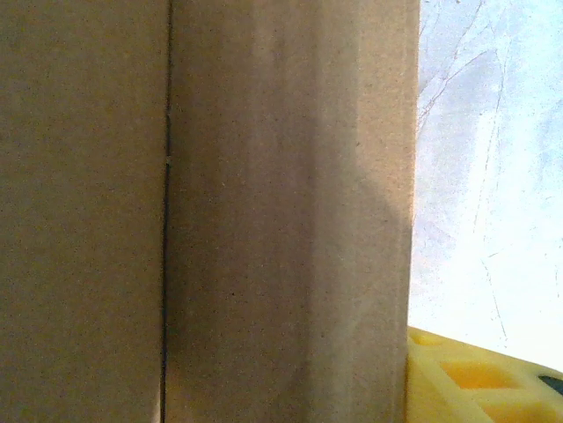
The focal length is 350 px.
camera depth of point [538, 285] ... 21.5 cm
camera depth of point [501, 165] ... 21.5 cm
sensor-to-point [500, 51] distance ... 21.3 cm
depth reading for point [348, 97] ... 5.3 cm
